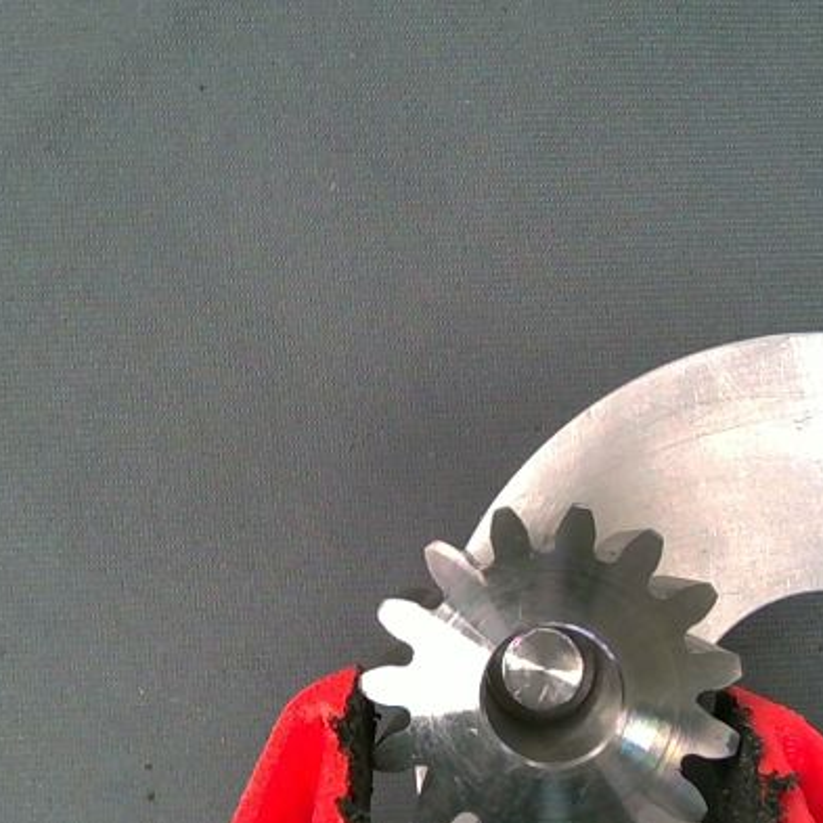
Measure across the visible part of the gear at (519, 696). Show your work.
Actual size ≈ 3.5 cm
Endpoints: (367, 696), (698, 696)
Size in pixels = 698 - 367 = 331 px
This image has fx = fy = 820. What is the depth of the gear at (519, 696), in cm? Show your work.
Depth = focal length × actual size / size in pixels = 820 × 3.5 / 331 = 8.7 cm
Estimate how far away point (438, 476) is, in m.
0.139
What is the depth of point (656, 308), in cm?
14.1
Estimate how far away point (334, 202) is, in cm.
14.0
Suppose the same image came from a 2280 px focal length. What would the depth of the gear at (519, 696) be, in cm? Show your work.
Depth = focal length × actual size / size in pixels = 2280 × 3.5 / 331 = 24.1 cm
